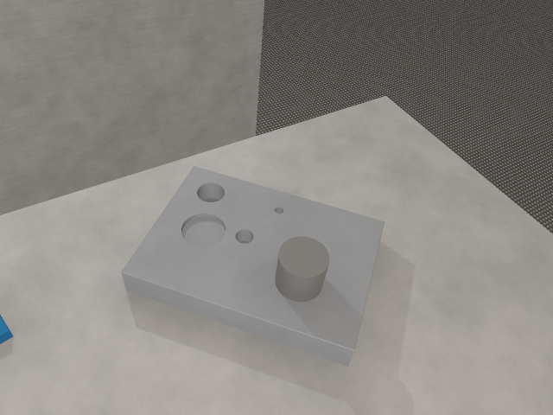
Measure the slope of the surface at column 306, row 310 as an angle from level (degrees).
approx. 0°
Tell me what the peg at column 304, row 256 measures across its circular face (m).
approx. 0.04 metres
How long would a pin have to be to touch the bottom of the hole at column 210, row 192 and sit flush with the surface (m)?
approx. 0.02 metres
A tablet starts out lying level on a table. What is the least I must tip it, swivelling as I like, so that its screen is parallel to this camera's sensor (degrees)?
approx. 43°
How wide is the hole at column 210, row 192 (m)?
approx. 0.03 metres
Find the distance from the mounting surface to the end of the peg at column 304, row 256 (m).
approx. 0.03 metres
